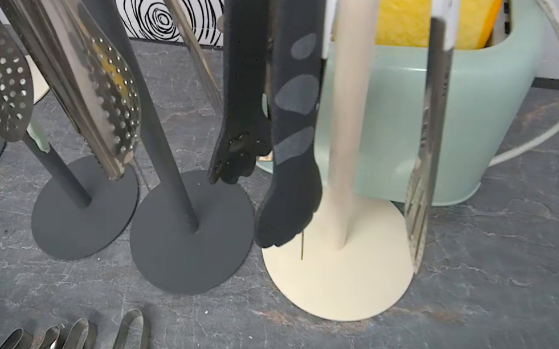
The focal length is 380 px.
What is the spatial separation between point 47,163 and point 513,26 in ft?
1.350

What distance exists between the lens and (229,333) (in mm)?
353

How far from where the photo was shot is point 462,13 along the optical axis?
0.972 ft

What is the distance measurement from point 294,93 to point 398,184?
0.257 m

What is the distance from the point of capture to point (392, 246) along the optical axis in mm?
390

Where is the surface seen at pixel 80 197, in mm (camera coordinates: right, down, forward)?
(-237, 26, 416)

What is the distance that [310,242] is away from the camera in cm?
39.4

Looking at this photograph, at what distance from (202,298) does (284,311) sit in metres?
0.079

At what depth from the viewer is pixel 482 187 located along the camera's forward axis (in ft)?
1.400

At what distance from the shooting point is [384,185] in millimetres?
385

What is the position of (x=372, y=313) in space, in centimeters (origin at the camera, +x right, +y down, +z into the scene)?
(7.5, 11.2, 35.9)

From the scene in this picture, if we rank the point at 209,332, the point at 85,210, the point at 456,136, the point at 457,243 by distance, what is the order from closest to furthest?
the point at 456,136 < the point at 209,332 < the point at 457,243 < the point at 85,210

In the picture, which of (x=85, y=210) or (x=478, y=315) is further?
(x=85, y=210)

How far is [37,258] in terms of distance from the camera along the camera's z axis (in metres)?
0.396

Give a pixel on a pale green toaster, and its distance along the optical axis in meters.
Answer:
(488,87), 0.295 meters

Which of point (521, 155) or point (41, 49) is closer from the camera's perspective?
point (41, 49)

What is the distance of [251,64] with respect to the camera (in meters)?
0.167

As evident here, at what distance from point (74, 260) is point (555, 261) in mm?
457
